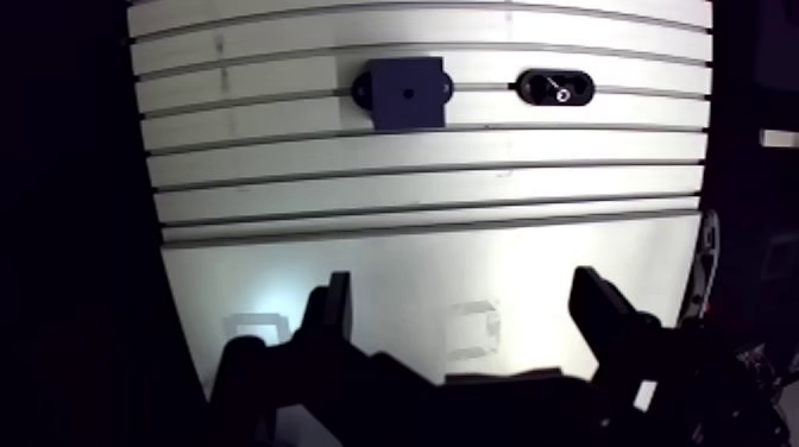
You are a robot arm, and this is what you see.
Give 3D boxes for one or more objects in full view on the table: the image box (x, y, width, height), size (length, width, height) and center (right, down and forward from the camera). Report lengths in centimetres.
- black oval metal part: [512, 69, 84, 37], [10.6, 4.3, 5.6], [19.5, -16.2, 50.6] cm

